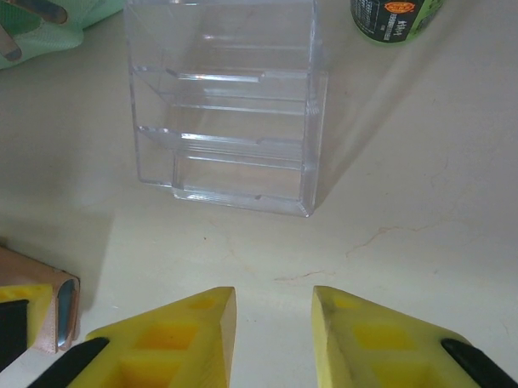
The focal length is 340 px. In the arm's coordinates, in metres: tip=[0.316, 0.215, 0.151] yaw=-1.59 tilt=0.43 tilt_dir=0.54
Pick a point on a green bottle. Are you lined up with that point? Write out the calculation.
Green bottle: at (391, 9)
Spot straight below the gripper: (320, 214)
Offset right in the picture ≈ 0.035 m
Offset up in the picture ≈ 0.106 m
Picture right, in the arm's axes = (cos(yaw), sin(yaw)) = (cos(-1.59), sin(-1.59)) = (-0.019, -1.000)
Picture up, in the arm's axes = (-sin(yaw), cos(yaw)) = (1.000, -0.019)
Move = offset right · picture right + offset up · picture up = 0.035 · (-0.019, -1.000) + 0.106 · (1.000, -0.019) = (0.105, -0.037) m
New position = tip + move = (0.316, 0.215) + (0.105, -0.037) = (0.421, 0.178) m
Distance to move = √(0.105² + (-0.037)²) = 0.111 m
Lined up (within 0.02 m)? 0.111 ≥ 0.02, so no
